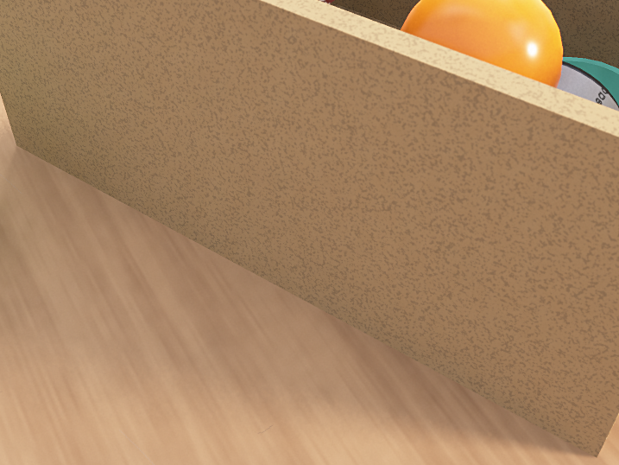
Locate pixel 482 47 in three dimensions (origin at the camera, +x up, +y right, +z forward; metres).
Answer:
(0.075, 0.070, 0.353)

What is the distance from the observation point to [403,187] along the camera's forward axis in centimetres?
35.8

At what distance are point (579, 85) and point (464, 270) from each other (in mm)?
116

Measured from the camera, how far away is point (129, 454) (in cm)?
39.1

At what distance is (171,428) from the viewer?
1.314 feet

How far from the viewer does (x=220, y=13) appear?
1.175 ft

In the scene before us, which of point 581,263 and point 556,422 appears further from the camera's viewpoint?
point 556,422

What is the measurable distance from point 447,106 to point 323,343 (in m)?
0.161

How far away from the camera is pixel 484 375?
40.3 centimetres

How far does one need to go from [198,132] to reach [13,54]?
0.132 m

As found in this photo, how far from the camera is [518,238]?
0.337m

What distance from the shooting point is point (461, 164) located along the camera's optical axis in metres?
0.331

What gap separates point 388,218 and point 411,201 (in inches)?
0.72

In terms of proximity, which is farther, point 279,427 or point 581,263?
point 279,427

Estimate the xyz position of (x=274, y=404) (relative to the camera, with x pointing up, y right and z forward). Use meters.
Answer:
(-0.081, -0.016, 0.410)

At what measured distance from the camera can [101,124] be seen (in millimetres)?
466

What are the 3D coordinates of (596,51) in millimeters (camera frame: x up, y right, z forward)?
(114, 181, 549)

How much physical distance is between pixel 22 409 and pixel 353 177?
192mm

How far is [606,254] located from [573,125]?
2.14 inches

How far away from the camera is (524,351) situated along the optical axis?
376mm
